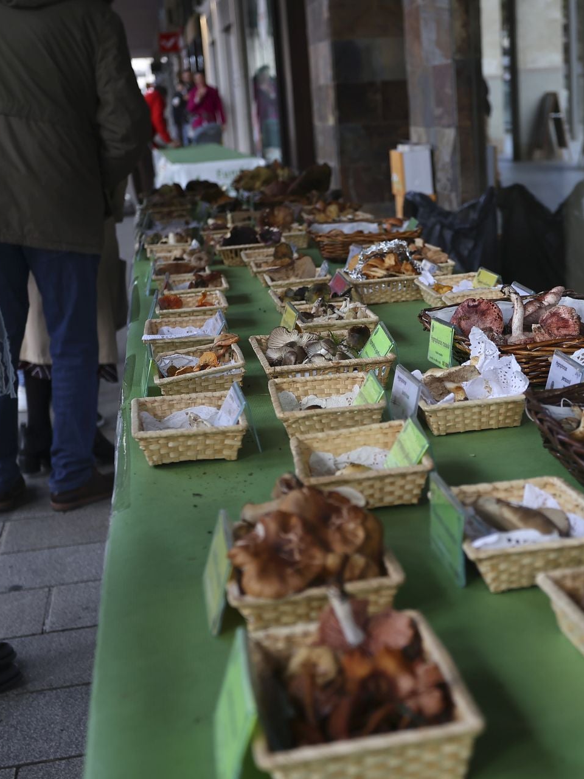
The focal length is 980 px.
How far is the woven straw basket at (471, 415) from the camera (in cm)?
181.0
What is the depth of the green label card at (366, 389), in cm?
183.2
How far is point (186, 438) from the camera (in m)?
1.723
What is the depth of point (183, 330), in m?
2.426
